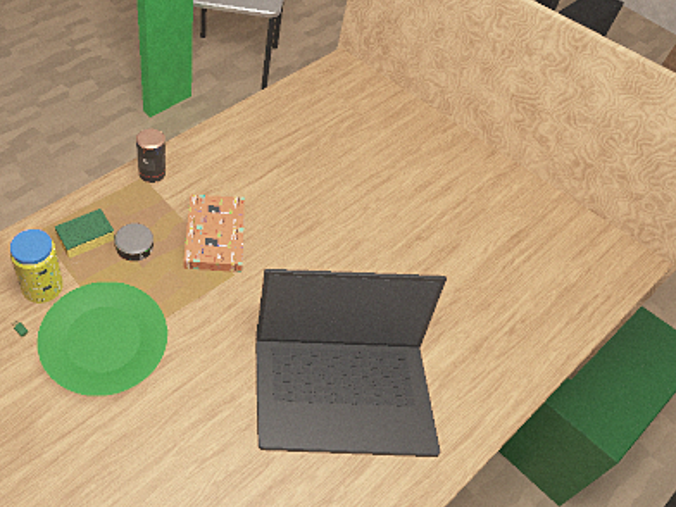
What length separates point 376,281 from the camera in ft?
4.141

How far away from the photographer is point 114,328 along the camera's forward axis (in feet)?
4.296

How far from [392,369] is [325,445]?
0.210 metres

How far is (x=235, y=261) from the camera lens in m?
1.433

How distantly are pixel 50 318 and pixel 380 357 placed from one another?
65.7 centimetres

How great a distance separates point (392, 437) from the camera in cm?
128.6

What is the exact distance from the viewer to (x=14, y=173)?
264.4 centimetres

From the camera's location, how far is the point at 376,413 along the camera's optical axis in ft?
4.291

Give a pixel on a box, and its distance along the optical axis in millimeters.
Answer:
[214,233], 1467 millimeters

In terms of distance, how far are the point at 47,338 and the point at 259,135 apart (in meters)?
0.756

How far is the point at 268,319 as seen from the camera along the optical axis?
4.283 feet

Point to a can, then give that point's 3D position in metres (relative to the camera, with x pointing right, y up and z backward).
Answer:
(150, 156), at (-0.423, 0.220, -1.486)

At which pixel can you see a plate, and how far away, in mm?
(102,338), 1291 mm

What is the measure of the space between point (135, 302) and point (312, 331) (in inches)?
14.33

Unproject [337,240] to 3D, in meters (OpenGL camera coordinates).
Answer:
(-0.006, 0.029, -1.555)

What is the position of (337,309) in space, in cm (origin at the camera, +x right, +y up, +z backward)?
(-0.6, -10.5, -130.5)

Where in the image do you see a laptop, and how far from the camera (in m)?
(345, 363), 1.357 m

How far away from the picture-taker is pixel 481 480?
226.1 centimetres

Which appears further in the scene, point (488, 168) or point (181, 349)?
point (488, 168)

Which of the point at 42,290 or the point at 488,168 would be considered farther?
the point at 488,168
